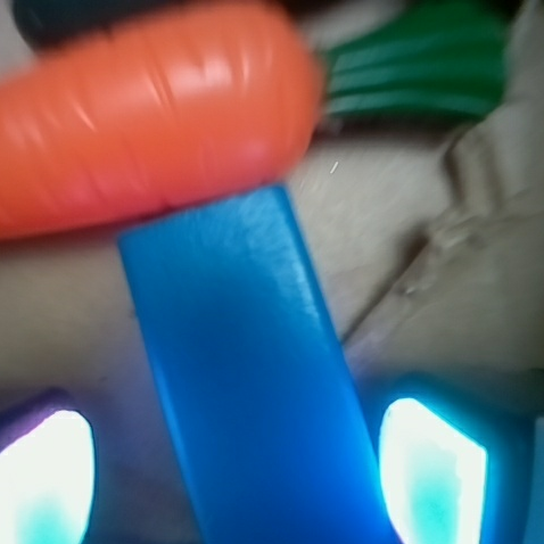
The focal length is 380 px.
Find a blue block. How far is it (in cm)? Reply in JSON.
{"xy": [254, 380], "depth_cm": 6.0}
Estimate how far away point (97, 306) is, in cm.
7.3
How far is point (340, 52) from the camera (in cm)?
6.2
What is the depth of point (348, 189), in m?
0.072
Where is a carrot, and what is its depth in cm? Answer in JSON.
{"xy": [186, 107], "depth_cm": 5.1}
